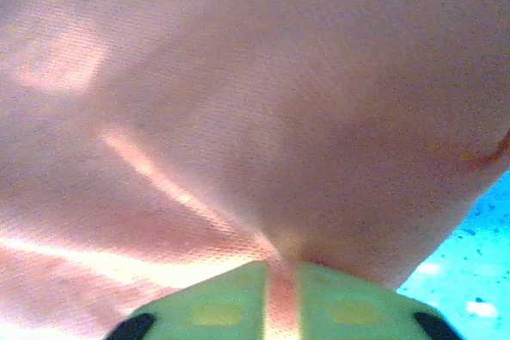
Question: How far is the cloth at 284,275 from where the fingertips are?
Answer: 0.3 inches

